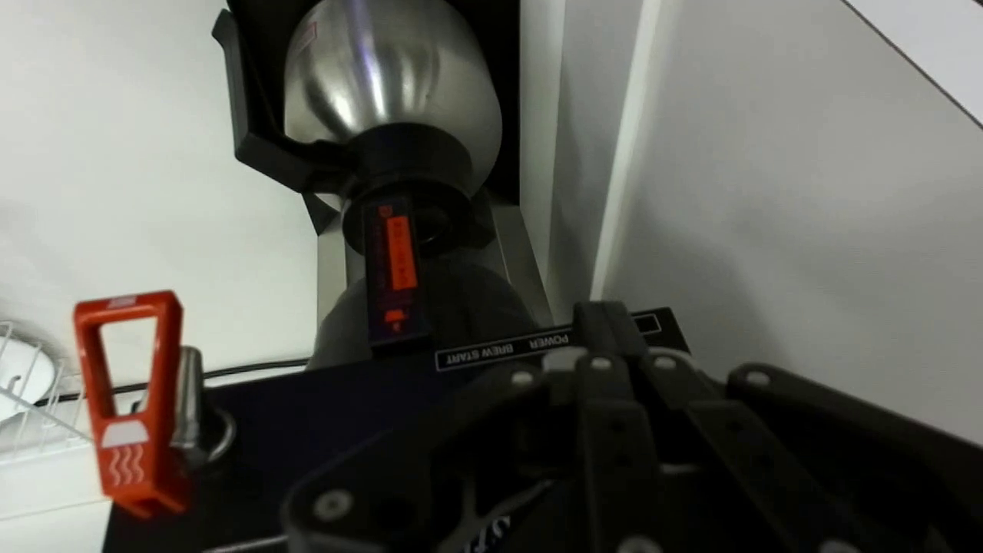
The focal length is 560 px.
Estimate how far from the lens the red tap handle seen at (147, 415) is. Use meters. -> 0.156 meters.
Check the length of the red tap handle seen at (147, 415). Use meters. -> 0.066 meters.
